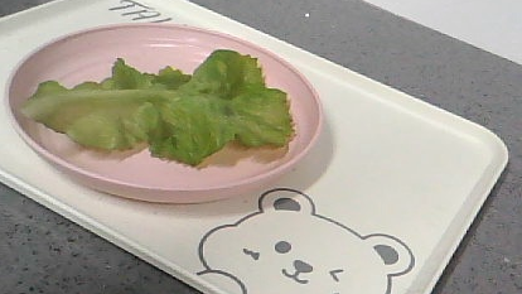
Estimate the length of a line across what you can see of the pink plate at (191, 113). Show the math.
Real size ≈ 19.1 cm
Opposite edges: (11, 113), (322, 113)
Size in the image = 322 - 11 = 311 px
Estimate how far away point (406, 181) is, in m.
0.441
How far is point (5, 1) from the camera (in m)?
0.523
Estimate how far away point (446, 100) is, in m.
0.549
